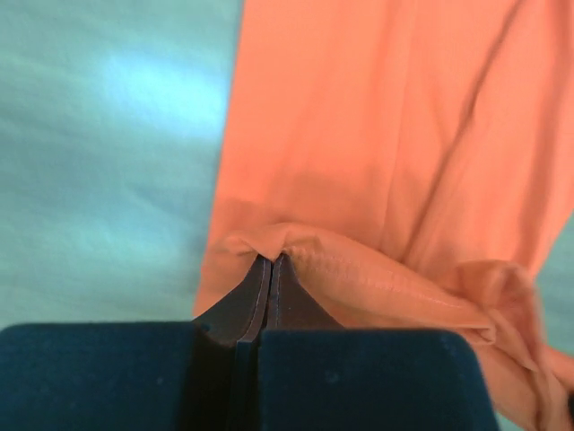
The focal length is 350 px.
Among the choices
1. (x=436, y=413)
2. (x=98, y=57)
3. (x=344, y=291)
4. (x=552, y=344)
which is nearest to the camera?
(x=436, y=413)

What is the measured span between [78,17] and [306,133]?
0.453ft

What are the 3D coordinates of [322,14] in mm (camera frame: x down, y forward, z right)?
(-116, 197, 19)

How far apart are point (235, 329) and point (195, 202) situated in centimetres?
15.0

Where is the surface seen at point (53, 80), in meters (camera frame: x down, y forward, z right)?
(-0.077, 0.192, -0.131)

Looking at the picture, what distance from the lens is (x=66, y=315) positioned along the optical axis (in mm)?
220

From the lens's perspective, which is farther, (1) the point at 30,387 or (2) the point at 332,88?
(2) the point at 332,88

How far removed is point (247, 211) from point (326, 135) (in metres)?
0.065

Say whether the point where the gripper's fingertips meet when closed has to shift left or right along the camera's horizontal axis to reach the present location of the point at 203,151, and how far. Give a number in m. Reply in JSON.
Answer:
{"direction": "left", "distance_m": 0.045}

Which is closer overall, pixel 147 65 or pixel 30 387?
pixel 30 387

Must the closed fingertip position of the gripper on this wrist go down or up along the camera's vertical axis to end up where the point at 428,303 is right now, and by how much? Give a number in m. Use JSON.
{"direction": "down", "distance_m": 0.018}

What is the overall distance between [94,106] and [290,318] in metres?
0.182

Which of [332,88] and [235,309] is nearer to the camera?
[235,309]

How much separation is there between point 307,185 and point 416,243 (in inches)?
3.18

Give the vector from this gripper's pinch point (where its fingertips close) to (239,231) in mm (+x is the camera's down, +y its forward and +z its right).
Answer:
(-12, 66, -24)

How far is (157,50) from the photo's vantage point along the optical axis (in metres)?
0.194

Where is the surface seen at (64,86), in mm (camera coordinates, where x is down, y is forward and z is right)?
(-74, 193, -125)

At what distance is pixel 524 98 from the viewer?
0.707 feet

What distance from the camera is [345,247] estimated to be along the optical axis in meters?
0.156

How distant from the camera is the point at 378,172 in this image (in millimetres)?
213

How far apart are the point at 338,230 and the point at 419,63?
11.0cm

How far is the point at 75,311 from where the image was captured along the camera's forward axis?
220 millimetres

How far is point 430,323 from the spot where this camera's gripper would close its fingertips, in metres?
0.074

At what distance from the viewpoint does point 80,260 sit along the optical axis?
0.214 meters

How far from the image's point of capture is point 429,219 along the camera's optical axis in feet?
0.731

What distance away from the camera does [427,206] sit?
222mm

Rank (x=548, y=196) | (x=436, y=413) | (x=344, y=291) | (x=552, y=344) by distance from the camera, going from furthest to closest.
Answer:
(x=552, y=344) → (x=548, y=196) → (x=344, y=291) → (x=436, y=413)
